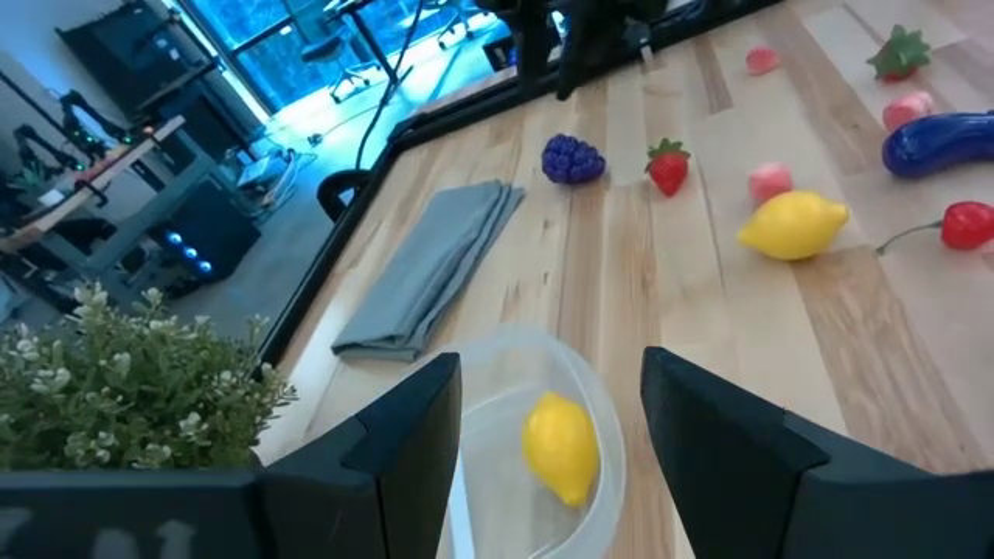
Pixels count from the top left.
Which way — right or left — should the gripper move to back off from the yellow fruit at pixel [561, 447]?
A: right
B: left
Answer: B: left
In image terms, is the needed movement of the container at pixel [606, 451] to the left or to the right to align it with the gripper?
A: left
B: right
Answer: A: left
